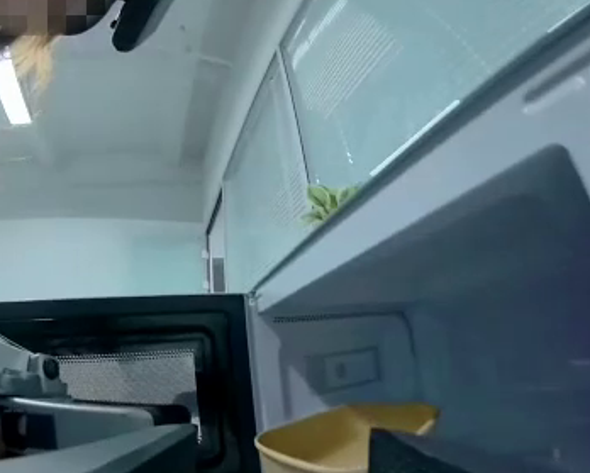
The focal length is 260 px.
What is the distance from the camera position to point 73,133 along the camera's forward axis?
7.348 feet

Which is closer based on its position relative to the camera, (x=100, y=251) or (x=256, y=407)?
(x=256, y=407)

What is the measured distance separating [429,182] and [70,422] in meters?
0.220

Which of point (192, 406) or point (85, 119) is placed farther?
point (85, 119)

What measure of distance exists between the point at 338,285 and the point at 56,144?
352.8 cm

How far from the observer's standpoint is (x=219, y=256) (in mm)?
2610

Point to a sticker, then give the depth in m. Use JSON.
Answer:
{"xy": [350, 370], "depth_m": 0.316}

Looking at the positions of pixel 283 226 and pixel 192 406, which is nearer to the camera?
pixel 192 406

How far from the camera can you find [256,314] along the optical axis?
273 mm

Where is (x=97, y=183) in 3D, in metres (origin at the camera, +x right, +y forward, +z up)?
(-2.151, 2.460, 0.697)

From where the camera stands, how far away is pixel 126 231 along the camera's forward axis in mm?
2356

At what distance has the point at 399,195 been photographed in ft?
0.367

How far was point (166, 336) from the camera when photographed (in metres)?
0.240

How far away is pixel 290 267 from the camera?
203 millimetres

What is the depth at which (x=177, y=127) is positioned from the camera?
2.593 meters

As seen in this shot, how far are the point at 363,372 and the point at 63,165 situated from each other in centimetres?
361.0

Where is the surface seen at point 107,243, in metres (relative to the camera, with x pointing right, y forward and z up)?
(-1.856, 2.220, 0.019)

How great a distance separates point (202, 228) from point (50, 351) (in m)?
2.657
